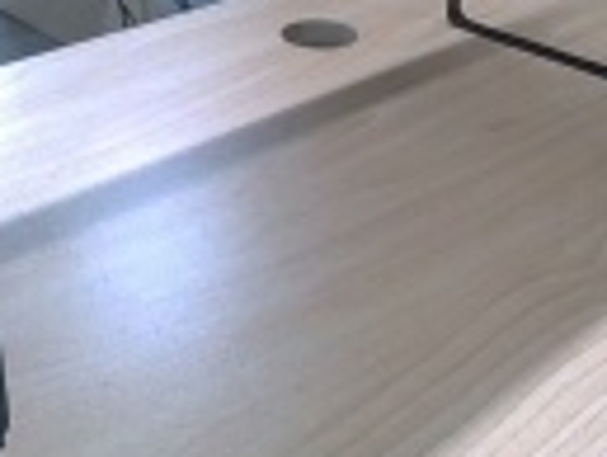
The distance from the camera to the surface at (x=392, y=176) is 60.9 centimetres.
The distance from the camera to the surface at (x=378, y=204) is 58.0 centimetres.
The distance from the camera to the surface at (x=524, y=421) is 42.5 centimetres.
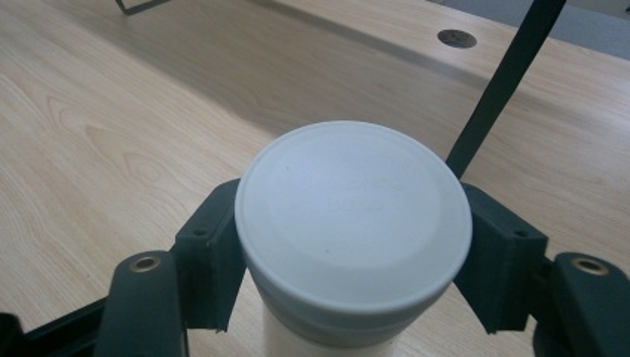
The distance from the camera to the surface at (x=495, y=134) is 43.6 centimetres.
The distance from the camera to the surface at (x=355, y=33) is 61.9 centimetres.
The distance from the camera to the surface at (x=470, y=29) is 64.8 centimetres.
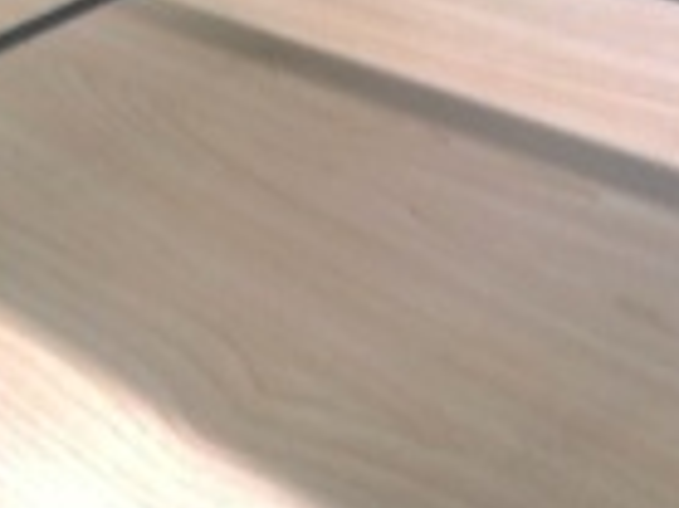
The distance from the camera to the surface at (x=613, y=222) is 50.9 centimetres.
The distance from the camera to the surface at (x=554, y=378) is 42.5 centimetres.
The distance from the camera to the surface at (x=251, y=139) is 58.5 centimetres.
